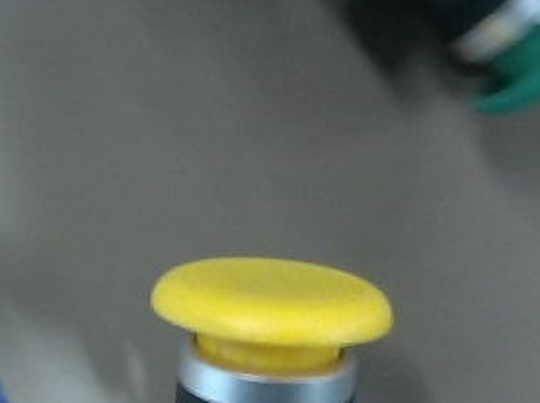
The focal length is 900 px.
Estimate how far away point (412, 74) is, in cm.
19.5
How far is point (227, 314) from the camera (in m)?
0.14
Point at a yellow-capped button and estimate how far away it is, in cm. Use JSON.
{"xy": [262, 316], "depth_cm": 14.2}
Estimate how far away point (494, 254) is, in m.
0.20
